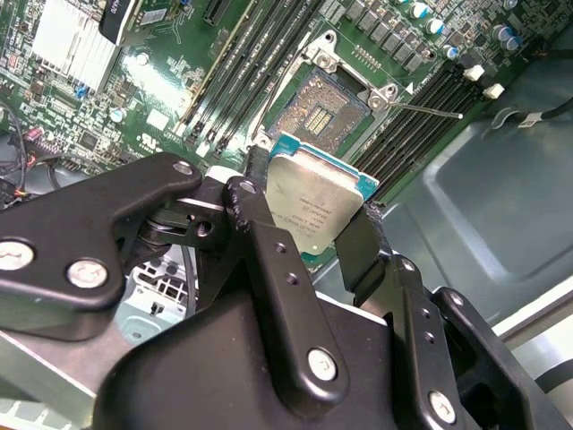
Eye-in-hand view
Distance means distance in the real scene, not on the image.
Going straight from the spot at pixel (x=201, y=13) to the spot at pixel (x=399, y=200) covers twenty centimetres.
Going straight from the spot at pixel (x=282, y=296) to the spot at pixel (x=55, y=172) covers thirty centimetres.
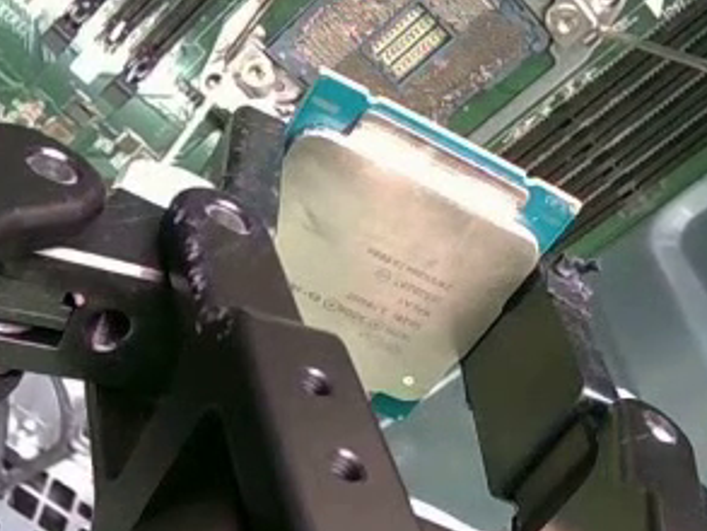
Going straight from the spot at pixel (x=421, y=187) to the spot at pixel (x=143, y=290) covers five centimetres.
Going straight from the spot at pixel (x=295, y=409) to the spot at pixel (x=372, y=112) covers seven centimetres.
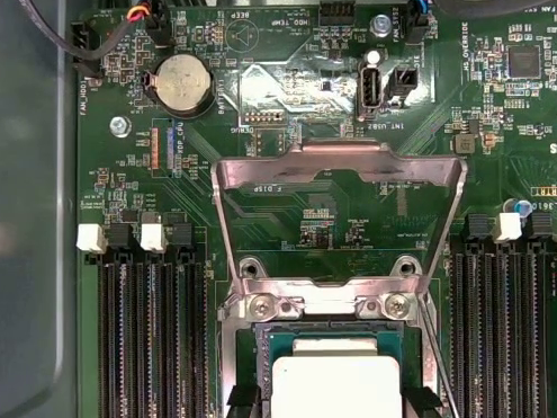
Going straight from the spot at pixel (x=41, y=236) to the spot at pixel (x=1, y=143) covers three centimetres.
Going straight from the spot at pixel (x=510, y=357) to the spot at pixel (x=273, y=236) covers nine centimetres.
